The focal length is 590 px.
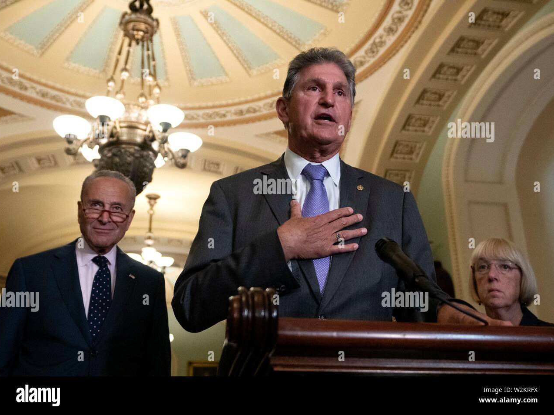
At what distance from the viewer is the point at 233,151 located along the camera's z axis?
25.7ft

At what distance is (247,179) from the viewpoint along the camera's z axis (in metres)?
1.75

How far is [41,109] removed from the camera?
292 inches

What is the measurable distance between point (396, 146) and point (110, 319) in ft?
15.9

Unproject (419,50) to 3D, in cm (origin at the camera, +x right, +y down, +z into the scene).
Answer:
(137, -151, 563)

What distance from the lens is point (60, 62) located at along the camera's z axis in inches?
289

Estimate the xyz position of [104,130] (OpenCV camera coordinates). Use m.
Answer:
(-1.54, -0.69, 5.21)

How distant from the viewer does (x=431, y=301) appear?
1.29 meters

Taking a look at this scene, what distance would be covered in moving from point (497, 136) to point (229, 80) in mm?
3483

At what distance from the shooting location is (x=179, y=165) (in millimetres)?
5800

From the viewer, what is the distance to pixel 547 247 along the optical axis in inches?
213

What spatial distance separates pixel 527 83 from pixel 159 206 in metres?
6.55

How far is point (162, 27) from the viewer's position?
23.2 ft

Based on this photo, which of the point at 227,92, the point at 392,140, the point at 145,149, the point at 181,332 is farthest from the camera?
the point at 181,332

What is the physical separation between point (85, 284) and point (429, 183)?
4.93 m

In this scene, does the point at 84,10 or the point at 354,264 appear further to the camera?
the point at 84,10

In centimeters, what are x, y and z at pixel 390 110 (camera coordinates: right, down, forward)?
(122, -104, 629)

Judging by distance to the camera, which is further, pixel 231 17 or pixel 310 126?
pixel 231 17

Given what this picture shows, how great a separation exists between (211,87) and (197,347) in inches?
295

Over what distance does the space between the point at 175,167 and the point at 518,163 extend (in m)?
4.66

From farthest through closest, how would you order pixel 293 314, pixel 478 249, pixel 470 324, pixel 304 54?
pixel 478 249, pixel 304 54, pixel 293 314, pixel 470 324

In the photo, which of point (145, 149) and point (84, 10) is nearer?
point (145, 149)

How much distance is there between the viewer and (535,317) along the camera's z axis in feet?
9.29
